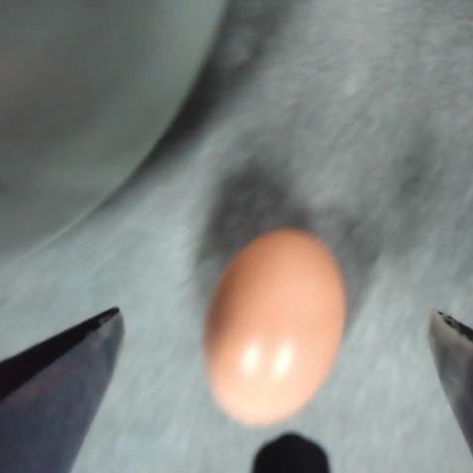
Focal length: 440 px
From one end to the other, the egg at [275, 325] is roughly 6 centimetres.
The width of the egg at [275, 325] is 4 centimetres.
